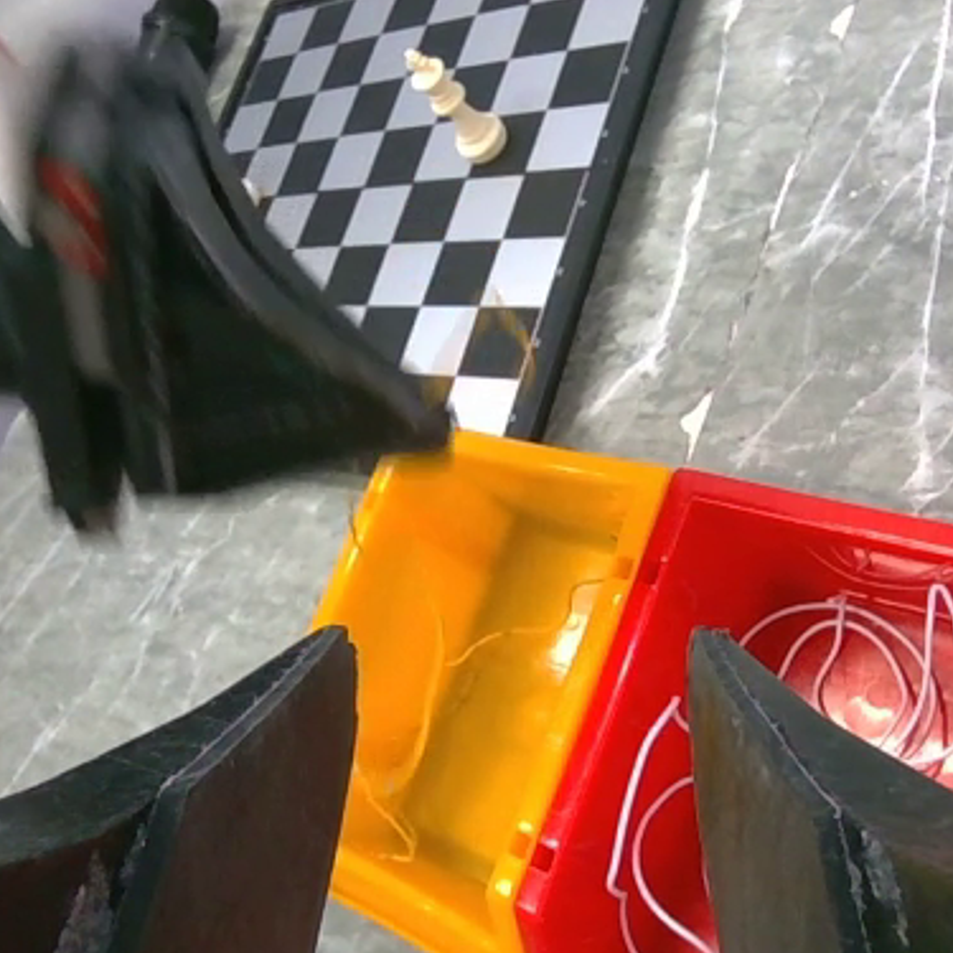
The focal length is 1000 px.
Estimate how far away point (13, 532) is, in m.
0.63
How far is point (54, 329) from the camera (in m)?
0.21
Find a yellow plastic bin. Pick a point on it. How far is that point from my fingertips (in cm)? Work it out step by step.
Where the fingertips would meet: at (519, 652), depth: about 14.9 cm
Yellow plastic bin: at (489, 560), depth: about 42.4 cm
Forward = object depth - fingertip depth = 42.4 - 14.9 = 27.5 cm
Right of the fingertips: about -2.3 cm
Down from the fingertips: about -0.5 cm
Total distance = sqrt(forward^2 + right^2 + down^2) = sqrt(27.5^2 + (-2.3)^2 + (-0.5)^2) = 27.6 cm
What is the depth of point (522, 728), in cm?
39.6
